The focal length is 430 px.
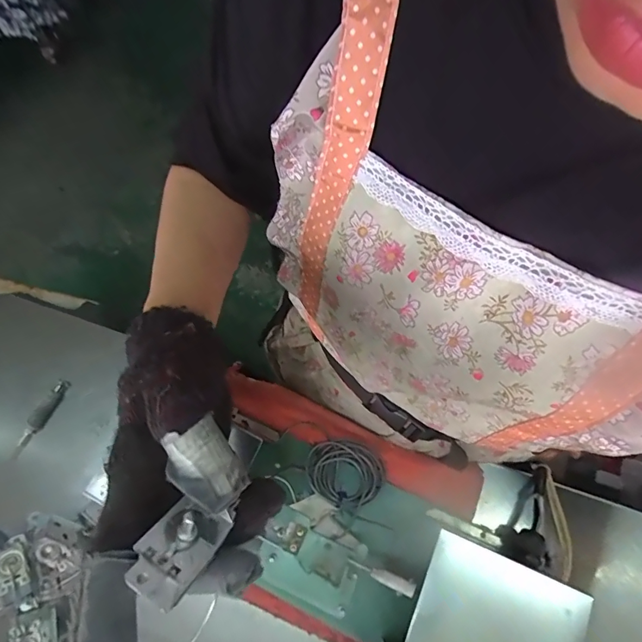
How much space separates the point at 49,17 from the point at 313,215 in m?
2.206

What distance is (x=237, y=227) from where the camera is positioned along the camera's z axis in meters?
0.384

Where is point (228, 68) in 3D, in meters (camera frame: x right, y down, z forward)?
(-0.060, -0.165, 0.280)

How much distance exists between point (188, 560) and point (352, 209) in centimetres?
19.7

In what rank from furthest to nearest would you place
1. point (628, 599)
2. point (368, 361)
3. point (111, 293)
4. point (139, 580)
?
point (111, 293) → point (628, 599) → point (368, 361) → point (139, 580)

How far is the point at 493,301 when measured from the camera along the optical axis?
23.6 centimetres

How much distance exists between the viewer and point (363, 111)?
219mm

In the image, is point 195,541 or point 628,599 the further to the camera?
point 628,599

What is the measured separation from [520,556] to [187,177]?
17.58 inches

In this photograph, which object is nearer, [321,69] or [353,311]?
[321,69]

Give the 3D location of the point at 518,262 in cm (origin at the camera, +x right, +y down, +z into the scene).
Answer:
(10.0, -3.0, 21.7)

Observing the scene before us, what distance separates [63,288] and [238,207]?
1550mm

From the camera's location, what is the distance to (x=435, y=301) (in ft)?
0.808

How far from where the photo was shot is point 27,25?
1600mm

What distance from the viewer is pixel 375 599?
0.406 meters

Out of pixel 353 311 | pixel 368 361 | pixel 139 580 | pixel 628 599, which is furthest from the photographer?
pixel 628 599

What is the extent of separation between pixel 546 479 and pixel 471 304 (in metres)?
0.298

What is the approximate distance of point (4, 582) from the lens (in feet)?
1.174

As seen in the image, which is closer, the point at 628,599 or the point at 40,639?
the point at 40,639

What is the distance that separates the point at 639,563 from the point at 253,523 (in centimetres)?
44.4

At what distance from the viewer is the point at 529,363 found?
0.234 m

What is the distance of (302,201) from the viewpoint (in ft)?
0.910

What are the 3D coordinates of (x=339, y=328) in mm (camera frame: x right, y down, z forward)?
(13, 5, 309)
